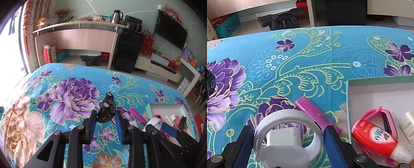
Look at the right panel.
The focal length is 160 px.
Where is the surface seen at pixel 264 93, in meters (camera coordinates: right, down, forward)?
(-0.076, 0.016, 0.253)

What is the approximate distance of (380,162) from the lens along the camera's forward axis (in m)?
0.156

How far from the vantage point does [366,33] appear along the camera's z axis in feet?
1.096

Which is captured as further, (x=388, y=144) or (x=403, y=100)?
(x=403, y=100)

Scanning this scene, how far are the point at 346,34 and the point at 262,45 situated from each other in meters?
0.199

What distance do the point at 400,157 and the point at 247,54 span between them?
34.9cm

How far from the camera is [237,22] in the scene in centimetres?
155.1

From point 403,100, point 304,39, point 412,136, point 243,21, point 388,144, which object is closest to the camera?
point 388,144

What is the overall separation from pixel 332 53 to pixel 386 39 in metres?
0.136

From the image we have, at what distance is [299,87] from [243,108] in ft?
0.321

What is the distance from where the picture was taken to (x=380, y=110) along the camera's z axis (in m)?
0.187

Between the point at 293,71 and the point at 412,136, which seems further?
the point at 293,71

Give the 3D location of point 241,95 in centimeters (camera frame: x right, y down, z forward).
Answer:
(-12.0, 2.1, 25.4)

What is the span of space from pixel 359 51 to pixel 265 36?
0.775ft

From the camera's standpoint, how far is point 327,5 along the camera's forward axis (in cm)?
111.0

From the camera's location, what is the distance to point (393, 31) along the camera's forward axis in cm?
33.4

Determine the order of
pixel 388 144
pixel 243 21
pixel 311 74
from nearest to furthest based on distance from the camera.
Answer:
pixel 388 144 < pixel 311 74 < pixel 243 21

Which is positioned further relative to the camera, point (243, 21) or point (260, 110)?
point (243, 21)

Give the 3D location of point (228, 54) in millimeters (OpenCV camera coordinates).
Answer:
(-209, -78, 355)

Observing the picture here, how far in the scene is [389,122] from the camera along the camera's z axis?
17.2cm

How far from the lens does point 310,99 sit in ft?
0.786

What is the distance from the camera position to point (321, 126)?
0.197 m

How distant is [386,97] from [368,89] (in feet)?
0.106
